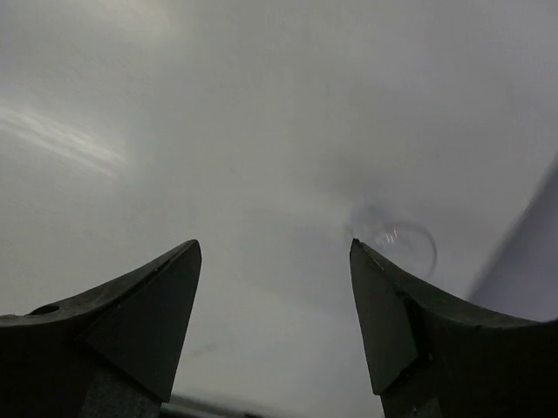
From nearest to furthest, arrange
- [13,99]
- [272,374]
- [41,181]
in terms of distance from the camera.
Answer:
1. [13,99]
2. [41,181]
3. [272,374]

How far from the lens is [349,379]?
38.4 cm

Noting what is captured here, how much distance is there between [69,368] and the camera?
61 millimetres

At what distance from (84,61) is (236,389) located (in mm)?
341

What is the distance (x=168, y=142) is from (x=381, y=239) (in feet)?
0.69

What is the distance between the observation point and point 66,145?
0.872 ft

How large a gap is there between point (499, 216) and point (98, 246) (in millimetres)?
380

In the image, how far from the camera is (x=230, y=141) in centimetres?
28.1

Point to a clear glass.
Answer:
(403, 246)

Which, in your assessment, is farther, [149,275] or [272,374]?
[272,374]

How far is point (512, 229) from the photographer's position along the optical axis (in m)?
0.35

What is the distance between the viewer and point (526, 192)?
0.34 meters

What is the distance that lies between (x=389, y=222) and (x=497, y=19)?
0.19 metres

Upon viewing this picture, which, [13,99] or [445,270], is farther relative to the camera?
[445,270]

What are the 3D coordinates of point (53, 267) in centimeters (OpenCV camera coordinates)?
(-20.3, 5.3, 29.7)

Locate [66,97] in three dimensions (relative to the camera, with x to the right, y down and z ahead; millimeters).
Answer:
(-165, -82, 255)

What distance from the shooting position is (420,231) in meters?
0.33

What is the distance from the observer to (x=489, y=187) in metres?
0.33
